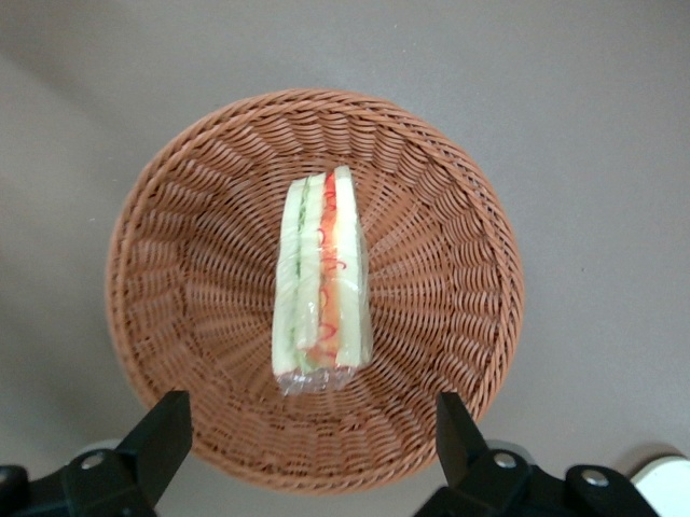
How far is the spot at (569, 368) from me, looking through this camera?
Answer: 35.5 centimeters.
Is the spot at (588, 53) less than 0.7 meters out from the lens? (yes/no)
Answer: yes
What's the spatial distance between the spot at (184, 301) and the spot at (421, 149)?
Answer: About 22.0 centimeters.
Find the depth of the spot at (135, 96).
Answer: 32.5 centimeters or so.
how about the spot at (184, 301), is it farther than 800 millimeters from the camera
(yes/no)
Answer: no
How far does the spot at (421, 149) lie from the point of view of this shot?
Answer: Somewhere near 27.7 centimeters.
